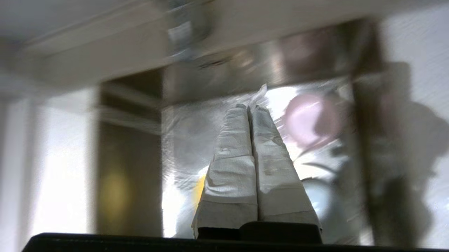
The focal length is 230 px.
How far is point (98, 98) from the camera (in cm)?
43.7
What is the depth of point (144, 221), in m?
0.506
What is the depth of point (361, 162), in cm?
42.0
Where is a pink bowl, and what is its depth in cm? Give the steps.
Location: (312, 119)
Opposite edges: (305, 94), (318, 147)
Span in pixels = sqrt((318 - 305)^2 + (147 - 94)^2) = 55 px
Physical span ≈ 11.4 cm
Distance from the camera = focal length * physical span / span in pixels = 230 * 11.4 / 55 = 47.7 cm
